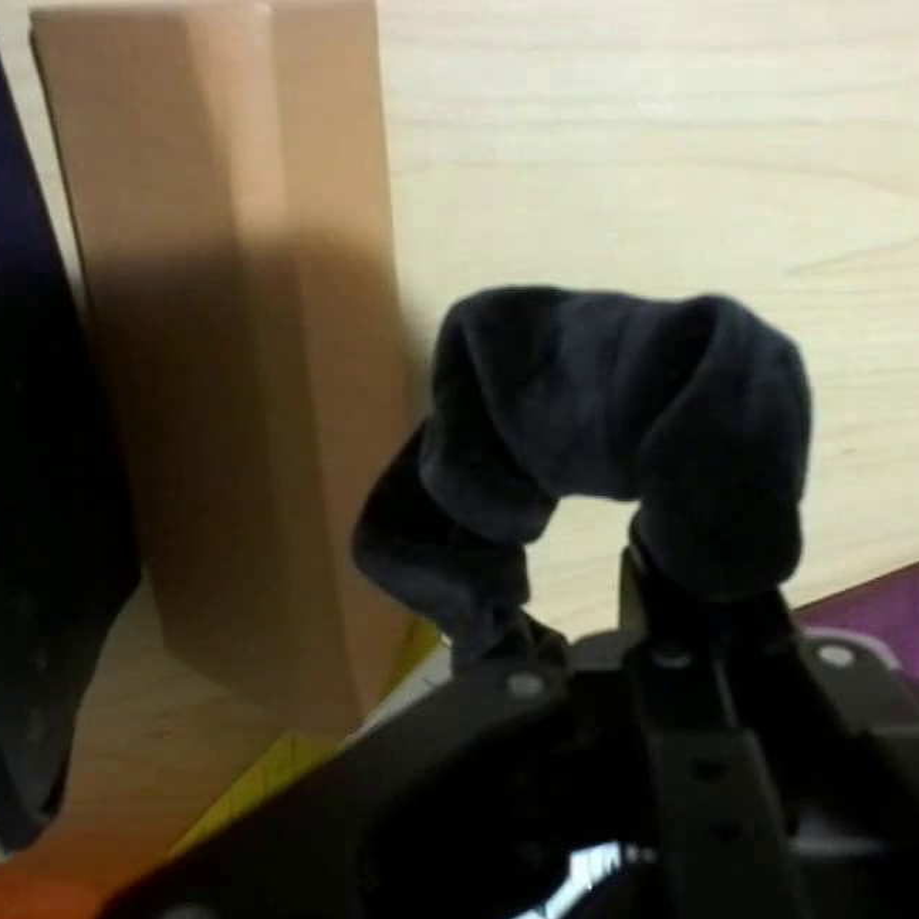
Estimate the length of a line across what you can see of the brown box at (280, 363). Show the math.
True span ≈ 7.5 cm
Opposite edges: (105, 385), (411, 347)
Span in the image = √((411 - 105)² + (385 - 347)²) = 308 px
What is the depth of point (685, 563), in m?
0.138
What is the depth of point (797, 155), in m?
0.271
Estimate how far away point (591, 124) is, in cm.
25.7
